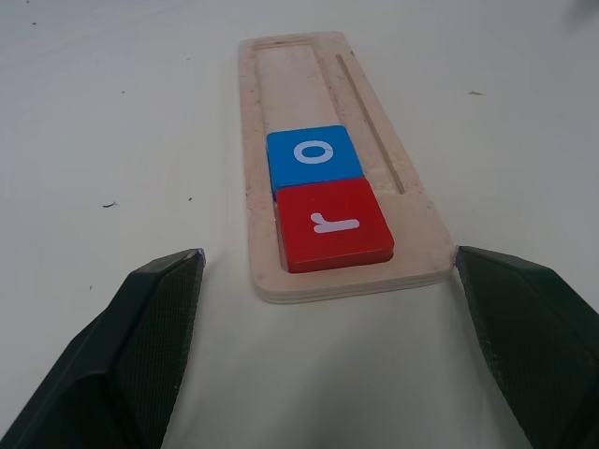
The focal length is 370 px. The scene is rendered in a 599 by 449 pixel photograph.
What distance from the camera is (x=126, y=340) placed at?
64mm

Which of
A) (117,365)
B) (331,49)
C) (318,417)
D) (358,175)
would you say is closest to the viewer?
(117,365)

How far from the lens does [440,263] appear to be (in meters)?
0.107

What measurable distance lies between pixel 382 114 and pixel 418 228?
0.214 ft

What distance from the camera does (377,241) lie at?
0.104m

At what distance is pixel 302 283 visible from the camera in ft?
0.339

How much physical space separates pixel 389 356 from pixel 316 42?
180 millimetres

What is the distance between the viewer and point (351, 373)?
0.094 meters

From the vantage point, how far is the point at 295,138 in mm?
138

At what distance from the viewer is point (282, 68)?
0.193 m

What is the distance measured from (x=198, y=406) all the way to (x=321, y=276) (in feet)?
0.149

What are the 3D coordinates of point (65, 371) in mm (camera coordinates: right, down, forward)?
(-39, 24, 60)

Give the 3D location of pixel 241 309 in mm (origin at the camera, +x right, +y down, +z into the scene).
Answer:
(-17, 24, 106)

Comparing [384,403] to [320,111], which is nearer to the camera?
[384,403]

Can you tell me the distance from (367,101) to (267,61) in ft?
0.221

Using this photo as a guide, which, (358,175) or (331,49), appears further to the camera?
(331,49)

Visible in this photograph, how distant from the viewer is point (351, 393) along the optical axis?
0.091 meters

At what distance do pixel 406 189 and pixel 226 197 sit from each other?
0.213 feet

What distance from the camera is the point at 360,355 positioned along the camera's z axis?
0.317ft

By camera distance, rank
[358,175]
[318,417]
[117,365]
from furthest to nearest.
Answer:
[358,175] → [318,417] → [117,365]

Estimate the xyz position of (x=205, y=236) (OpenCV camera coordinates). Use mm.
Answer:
(-32, 3, 124)

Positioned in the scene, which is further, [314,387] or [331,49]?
[331,49]
